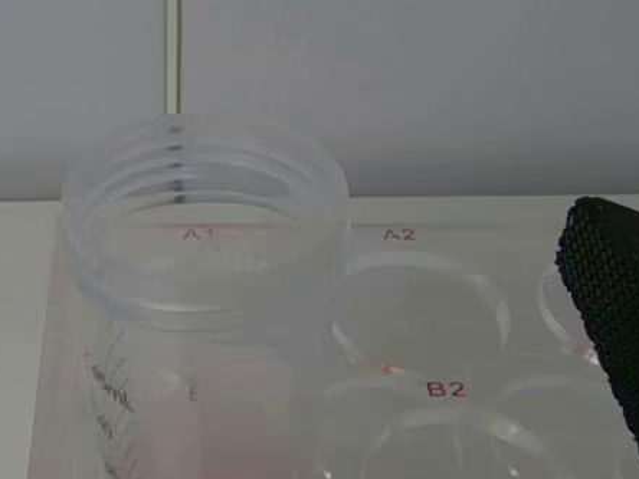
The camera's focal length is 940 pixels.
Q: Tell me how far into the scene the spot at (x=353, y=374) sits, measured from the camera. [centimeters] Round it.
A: The depth is 23 centimeters.
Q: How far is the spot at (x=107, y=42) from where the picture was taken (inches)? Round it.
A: It's about 10 inches away.
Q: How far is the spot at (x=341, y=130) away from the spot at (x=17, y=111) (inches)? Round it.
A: Just about 4 inches.
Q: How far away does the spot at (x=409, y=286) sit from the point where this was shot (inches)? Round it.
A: 10 inches from the camera.
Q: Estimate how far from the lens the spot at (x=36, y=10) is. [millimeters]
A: 254 millimeters or so.
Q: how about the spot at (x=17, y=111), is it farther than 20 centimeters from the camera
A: yes
